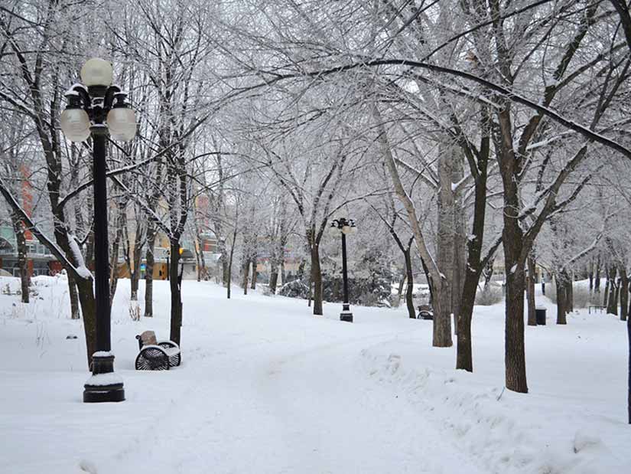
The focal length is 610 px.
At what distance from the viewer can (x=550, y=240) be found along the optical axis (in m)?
25.9

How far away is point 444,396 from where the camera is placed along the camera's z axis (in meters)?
7.84

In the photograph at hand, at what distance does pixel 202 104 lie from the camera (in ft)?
29.3

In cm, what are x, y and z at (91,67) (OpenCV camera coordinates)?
(-279, -210, 755)

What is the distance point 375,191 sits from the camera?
86.1 ft

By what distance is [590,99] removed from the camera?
877 centimetres

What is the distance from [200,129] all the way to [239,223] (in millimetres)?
20793

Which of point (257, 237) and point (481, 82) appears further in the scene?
point (257, 237)

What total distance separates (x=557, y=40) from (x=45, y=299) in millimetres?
20491

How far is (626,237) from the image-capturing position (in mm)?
25172

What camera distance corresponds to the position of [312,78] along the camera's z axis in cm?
720

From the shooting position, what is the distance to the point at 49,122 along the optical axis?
11164 mm

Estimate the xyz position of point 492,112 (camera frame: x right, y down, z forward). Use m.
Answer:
(2.66, -1.86, 9.09)

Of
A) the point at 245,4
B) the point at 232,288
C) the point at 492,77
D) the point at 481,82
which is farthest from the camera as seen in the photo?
the point at 232,288

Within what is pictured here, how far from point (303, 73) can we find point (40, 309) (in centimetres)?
1597

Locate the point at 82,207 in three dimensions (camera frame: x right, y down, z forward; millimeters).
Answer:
(-6399, -821, 16703)

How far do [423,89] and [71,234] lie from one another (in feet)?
21.5

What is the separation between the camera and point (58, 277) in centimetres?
3328

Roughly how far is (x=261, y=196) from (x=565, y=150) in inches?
549

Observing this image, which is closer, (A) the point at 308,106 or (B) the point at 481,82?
(B) the point at 481,82

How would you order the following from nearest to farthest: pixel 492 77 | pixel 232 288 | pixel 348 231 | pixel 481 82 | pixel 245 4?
pixel 481 82 → pixel 492 77 → pixel 245 4 → pixel 348 231 → pixel 232 288

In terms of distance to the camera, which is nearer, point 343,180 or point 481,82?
point 481,82

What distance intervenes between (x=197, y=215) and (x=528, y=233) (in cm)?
974
